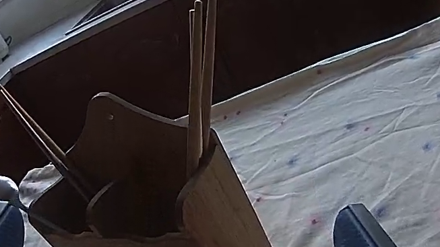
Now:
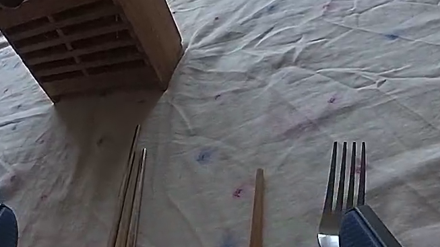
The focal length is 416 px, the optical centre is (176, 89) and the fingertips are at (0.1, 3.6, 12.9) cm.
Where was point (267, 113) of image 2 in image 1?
out of view
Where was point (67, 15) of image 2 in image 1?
out of view
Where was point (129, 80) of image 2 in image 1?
out of view
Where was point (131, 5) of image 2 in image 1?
out of view
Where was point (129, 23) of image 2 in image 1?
out of view
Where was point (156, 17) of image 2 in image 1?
[247, 245]
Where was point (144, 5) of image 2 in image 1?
[234, 239]
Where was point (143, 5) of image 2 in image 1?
[233, 240]
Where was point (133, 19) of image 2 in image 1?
out of view
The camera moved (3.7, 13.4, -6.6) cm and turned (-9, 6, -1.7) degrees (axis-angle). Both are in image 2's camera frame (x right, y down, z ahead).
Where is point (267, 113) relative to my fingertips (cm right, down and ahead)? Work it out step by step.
Same point in image 1: out of view, so can't triangulate
Depth by eye ≈ 28.6 cm
Right of the camera ≈ 6.4 cm
Down from the camera ≈ 1.6 cm
Offset = (right, down, depth) - fingertips = (6.4, 1.6, 28.6) - (0.1, 3.6, 12.9) = (6.3, -2.0, 15.7) cm
If I closed now, would that point be between the fingertips? no
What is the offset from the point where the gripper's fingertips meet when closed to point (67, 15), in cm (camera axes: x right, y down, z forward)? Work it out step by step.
Same point in image 1: out of view, so can't triangulate
Depth by eye ≈ 34.0 cm
Right of the camera ≈ -9.3 cm
Down from the camera ≈ -6.3 cm
Offset = (right, down, depth) - fingertips = (-9.3, -6.3, 34.0) - (0.1, 3.6, 12.9) = (-9.4, -9.9, 21.1) cm
If I closed now, would that point be between the fingertips? no
